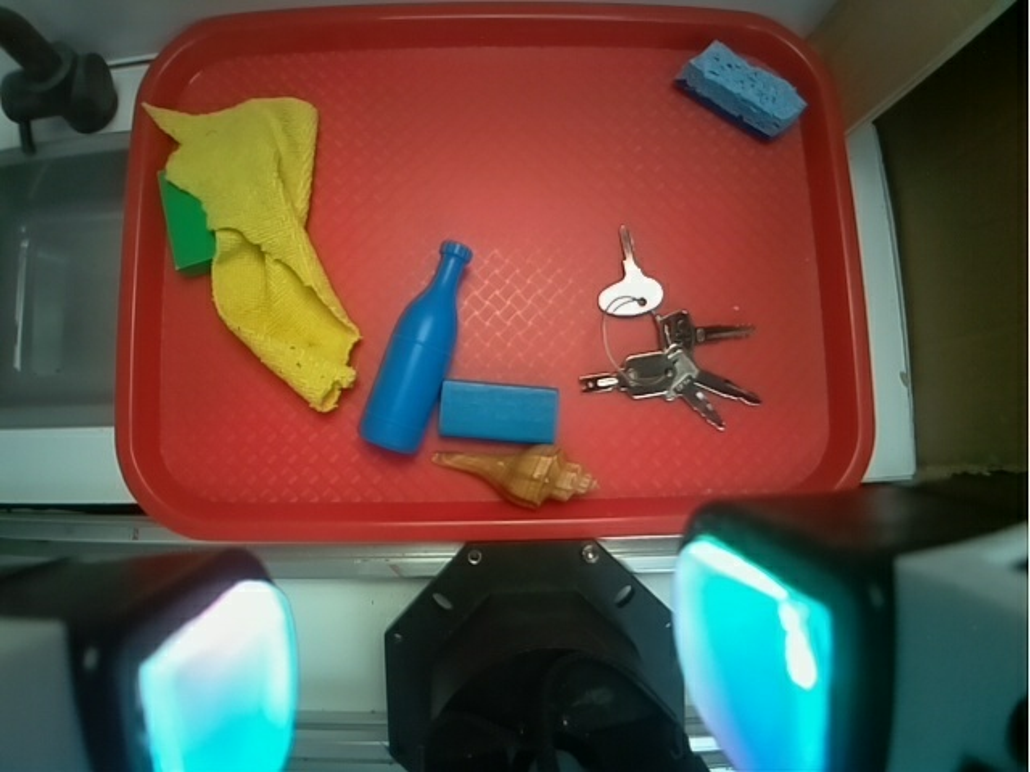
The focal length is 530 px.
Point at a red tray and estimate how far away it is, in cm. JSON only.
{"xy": [482, 507], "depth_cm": 28.0}
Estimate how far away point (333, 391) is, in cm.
27.8
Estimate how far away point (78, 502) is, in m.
0.28
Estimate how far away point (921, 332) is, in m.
0.30
